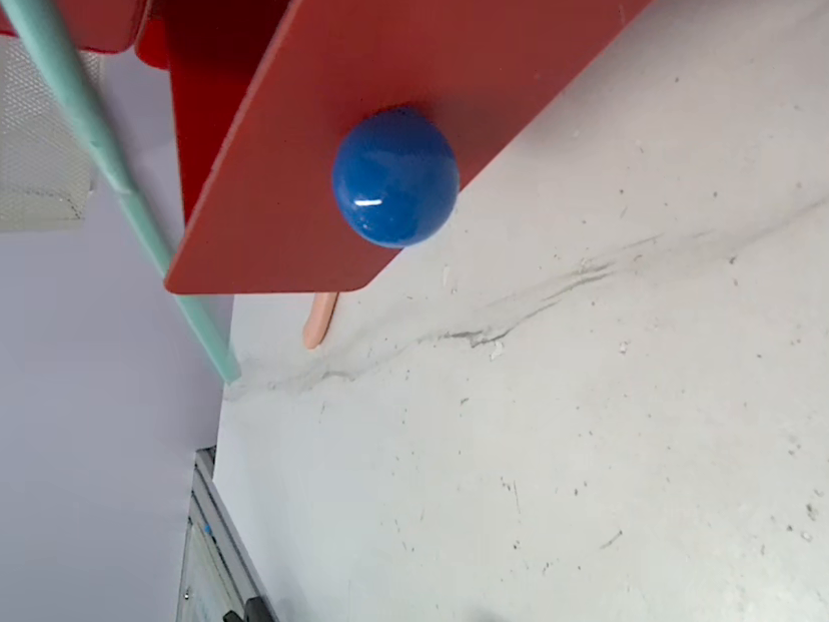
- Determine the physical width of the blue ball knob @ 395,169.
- Something like 28 millimeters.
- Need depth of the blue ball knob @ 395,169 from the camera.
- 152 millimeters.
